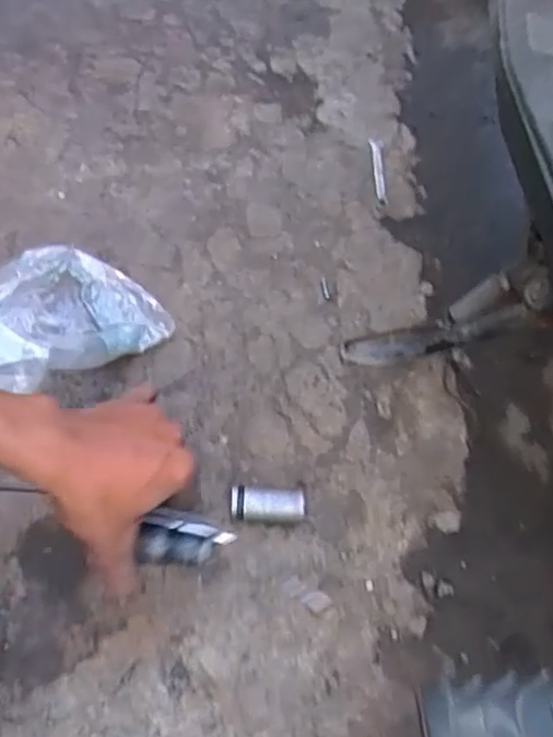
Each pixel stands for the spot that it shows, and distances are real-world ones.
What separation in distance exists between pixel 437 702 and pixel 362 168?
0.653 m

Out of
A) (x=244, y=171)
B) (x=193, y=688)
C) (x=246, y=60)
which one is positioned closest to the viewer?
(x=193, y=688)

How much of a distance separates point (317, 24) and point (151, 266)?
1.493 feet

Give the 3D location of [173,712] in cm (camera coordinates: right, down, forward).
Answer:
(-7.1, 23.6, 47.0)

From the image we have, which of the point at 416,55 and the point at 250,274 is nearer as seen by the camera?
the point at 250,274

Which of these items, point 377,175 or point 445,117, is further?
point 445,117

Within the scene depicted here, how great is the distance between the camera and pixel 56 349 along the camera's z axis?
0.584 metres

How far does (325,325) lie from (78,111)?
0.422 m

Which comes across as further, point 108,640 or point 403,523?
point 403,523

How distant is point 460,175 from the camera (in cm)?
75.8

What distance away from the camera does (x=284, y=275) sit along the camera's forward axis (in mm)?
677

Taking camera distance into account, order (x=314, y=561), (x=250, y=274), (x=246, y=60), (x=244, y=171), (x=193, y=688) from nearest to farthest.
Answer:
1. (x=193, y=688)
2. (x=314, y=561)
3. (x=250, y=274)
4. (x=244, y=171)
5. (x=246, y=60)

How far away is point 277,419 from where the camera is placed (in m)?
0.593

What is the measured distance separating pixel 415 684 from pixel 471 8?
85.4 centimetres

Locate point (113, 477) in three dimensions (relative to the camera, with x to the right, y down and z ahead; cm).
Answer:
(-9.7, 6.4, 39.7)

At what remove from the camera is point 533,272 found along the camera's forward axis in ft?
1.546

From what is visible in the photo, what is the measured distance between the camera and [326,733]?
18.48 inches

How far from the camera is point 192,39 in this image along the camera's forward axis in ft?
2.967

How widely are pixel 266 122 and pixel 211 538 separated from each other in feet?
1.759

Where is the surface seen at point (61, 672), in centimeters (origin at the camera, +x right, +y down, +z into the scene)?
(-15.2, 21.4, 48.1)

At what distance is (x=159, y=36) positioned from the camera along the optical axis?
0.909 meters

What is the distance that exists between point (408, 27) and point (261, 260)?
0.462m

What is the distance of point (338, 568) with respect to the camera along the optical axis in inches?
20.88
